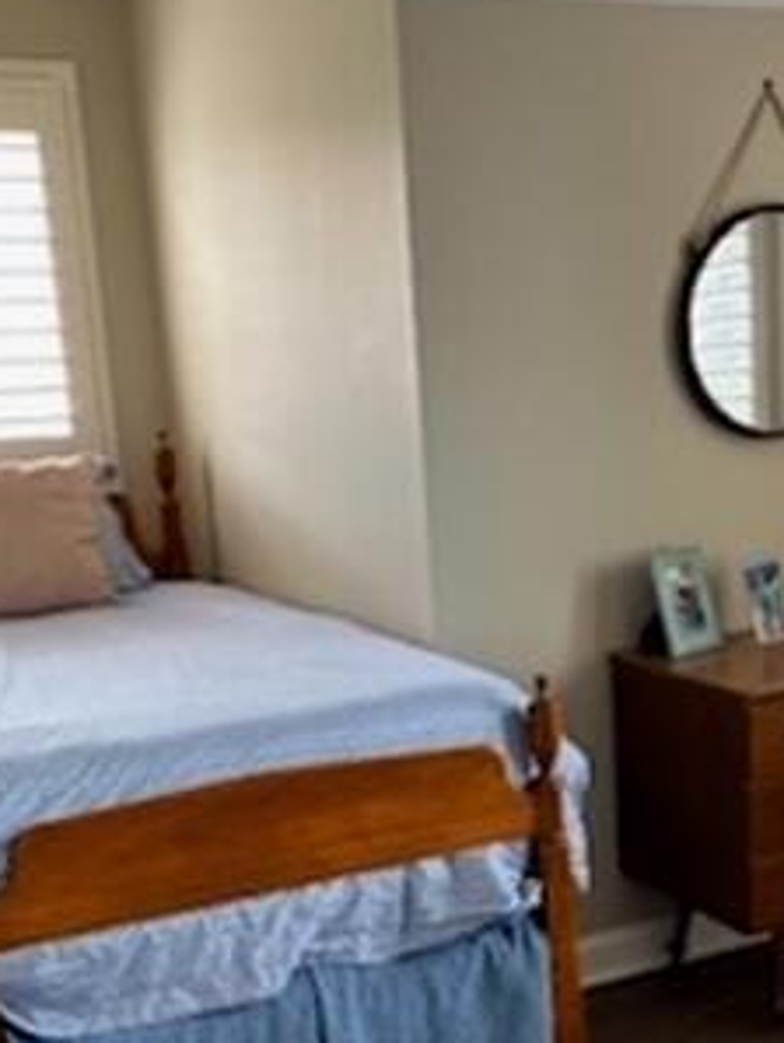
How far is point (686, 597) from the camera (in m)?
3.43
